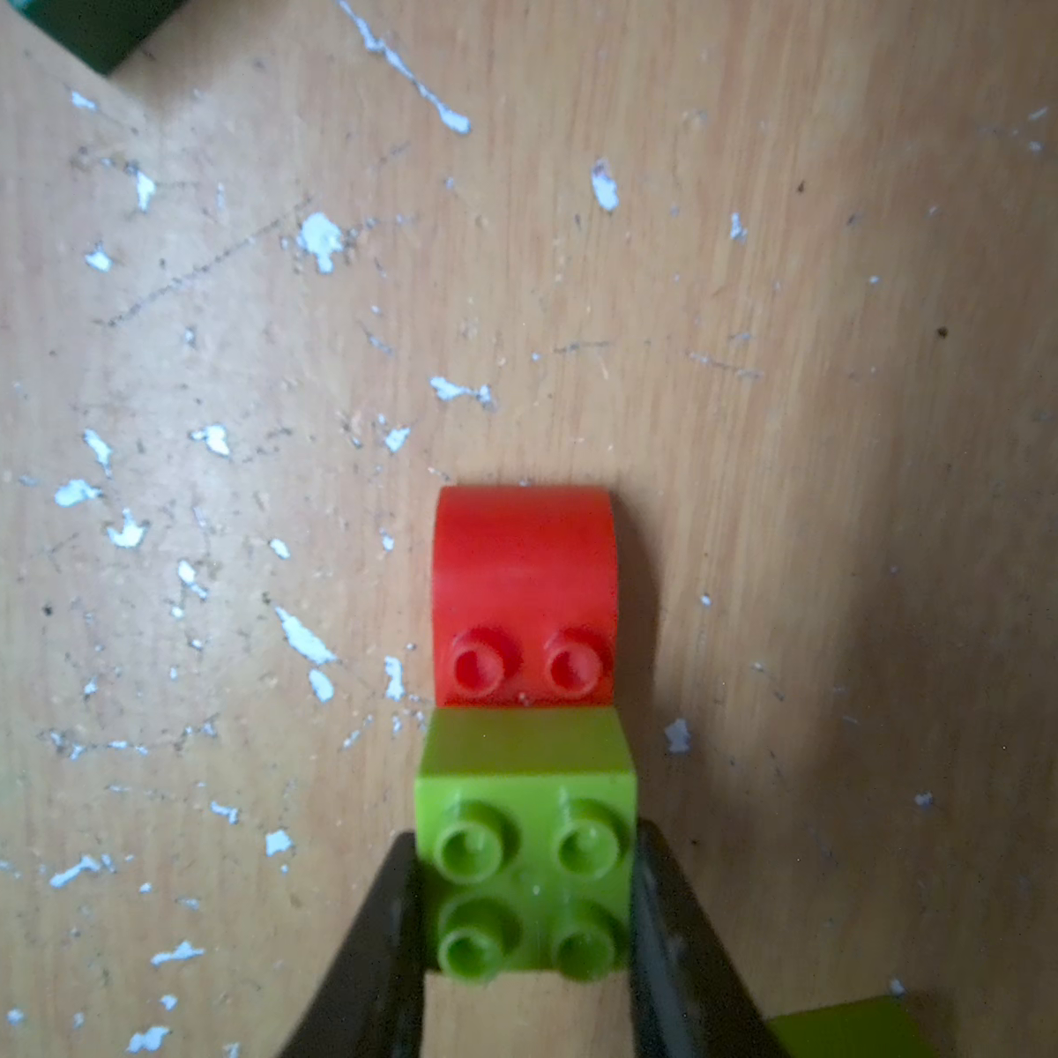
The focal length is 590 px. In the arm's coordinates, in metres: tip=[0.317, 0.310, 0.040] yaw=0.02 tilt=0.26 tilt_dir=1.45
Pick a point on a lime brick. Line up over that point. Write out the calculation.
Lime brick: pixel (524, 826)
Where the gripper would land: (510, 861)
Gap right in the picture ≈ 0.001 m
Gap up in the picture ≈ 0.013 m
Picture right, in the arm's axes = (cos(yaw), sin(yaw)) = (cos(0.02), sin(0.02)) = (1.000, 0.020)
Picture up, in the arm's axes = (-sin(yaw), cos(yaw)) = (-0.020, 1.000)
Move = gap right × picture right + gap up × picture up = 0.001 × (1.000, 0.020) + 0.013 × (-0.020, 1.000) = (0.001, 0.013) m
New position = tip + move = (0.317, 0.310) + (0.001, 0.013) = (0.318, 0.323) m
Distance to move = √(0.001² + 0.013²) = 0.013 m
Lined up already (within 0.02 m)? 0.013 < 0.02, so yes
